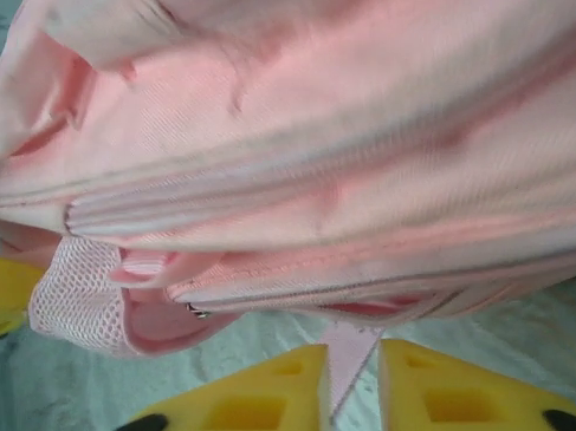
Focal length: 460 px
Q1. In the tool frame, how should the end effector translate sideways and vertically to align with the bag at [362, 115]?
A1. 0.1 cm right, 4.8 cm up

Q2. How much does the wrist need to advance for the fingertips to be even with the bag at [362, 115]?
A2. 1.3 cm

